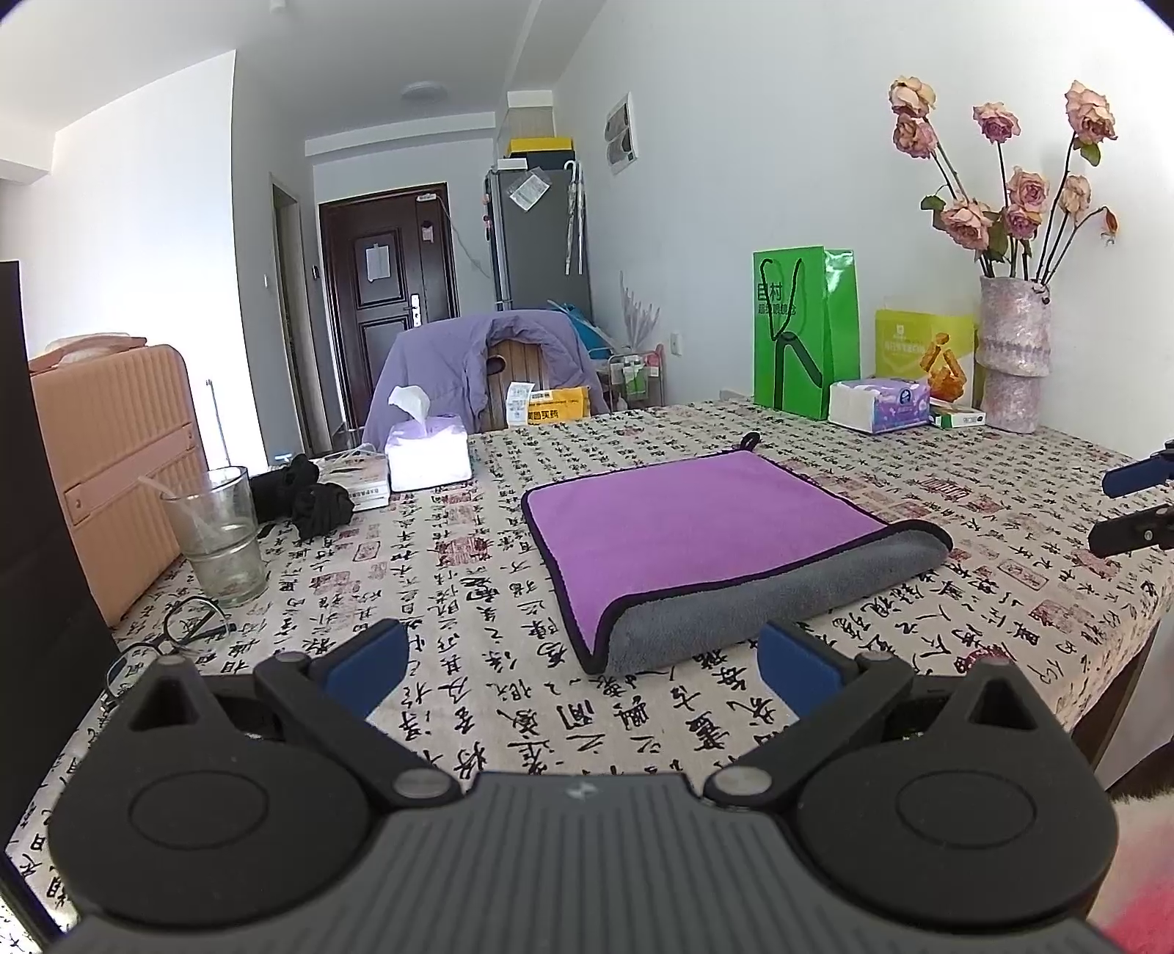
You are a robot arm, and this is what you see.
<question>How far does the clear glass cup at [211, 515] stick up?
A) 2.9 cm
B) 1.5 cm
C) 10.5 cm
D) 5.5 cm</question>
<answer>C</answer>
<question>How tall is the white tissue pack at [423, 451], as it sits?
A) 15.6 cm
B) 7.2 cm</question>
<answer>B</answer>
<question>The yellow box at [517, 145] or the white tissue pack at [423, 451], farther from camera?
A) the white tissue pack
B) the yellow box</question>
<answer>B</answer>
